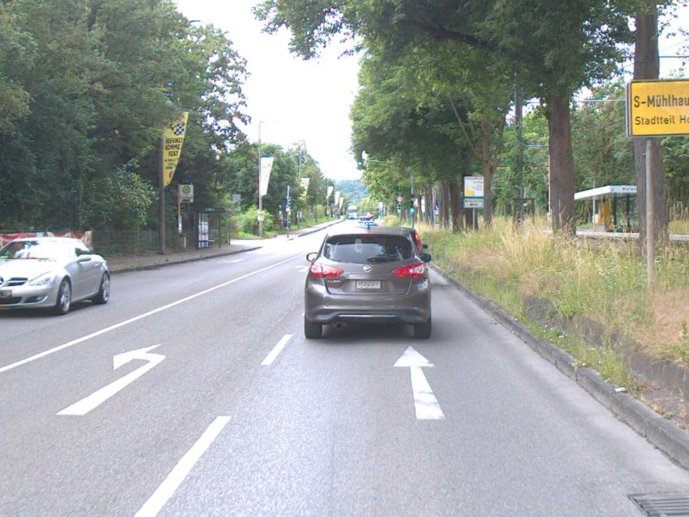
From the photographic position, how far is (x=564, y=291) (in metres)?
14.0

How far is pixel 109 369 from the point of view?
1086cm

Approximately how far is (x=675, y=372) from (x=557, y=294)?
5.81 m

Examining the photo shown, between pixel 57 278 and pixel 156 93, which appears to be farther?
pixel 156 93

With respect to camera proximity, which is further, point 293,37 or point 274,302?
point 293,37

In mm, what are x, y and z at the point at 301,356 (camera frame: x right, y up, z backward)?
(-512, -1127, -11956)

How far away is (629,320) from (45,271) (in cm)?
1121

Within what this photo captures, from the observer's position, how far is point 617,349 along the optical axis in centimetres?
908

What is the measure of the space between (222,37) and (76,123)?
2156 cm

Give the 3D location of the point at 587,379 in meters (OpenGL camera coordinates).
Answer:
(2.38, -1.13, -9.60)

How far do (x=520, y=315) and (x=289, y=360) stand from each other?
468 centimetres

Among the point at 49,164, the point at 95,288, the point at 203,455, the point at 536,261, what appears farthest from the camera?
the point at 49,164

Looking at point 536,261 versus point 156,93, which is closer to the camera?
point 536,261

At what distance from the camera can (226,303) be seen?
19661 mm

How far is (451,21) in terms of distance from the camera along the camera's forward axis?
77.1 ft

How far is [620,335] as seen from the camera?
10246 millimetres

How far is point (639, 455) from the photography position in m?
6.71

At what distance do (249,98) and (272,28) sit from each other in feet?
123

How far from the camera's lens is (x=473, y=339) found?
13.7 m

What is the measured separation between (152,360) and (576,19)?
11438mm

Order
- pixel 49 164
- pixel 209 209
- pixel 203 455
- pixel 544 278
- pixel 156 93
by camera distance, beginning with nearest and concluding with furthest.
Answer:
pixel 203 455 < pixel 544 278 < pixel 49 164 < pixel 156 93 < pixel 209 209

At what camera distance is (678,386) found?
8.04 m

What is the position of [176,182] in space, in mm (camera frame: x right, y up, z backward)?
(-10304, 4446, -61117)
